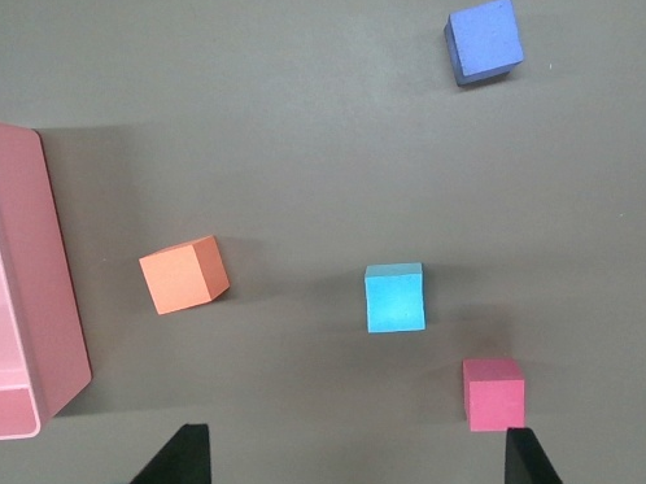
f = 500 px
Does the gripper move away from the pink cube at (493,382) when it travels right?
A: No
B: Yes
A
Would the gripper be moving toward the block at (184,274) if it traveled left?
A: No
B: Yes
B
